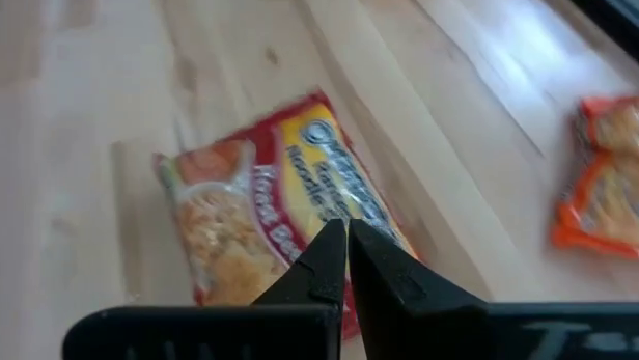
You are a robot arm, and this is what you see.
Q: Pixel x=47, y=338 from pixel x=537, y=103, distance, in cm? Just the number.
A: 35.2
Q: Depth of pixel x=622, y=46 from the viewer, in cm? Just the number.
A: 28.2
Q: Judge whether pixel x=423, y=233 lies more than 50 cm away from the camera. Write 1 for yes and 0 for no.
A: 0
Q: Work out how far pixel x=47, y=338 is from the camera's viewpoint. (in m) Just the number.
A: 0.175
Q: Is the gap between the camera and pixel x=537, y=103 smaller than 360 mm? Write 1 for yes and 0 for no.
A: 1
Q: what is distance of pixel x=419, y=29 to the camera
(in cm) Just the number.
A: 29.9
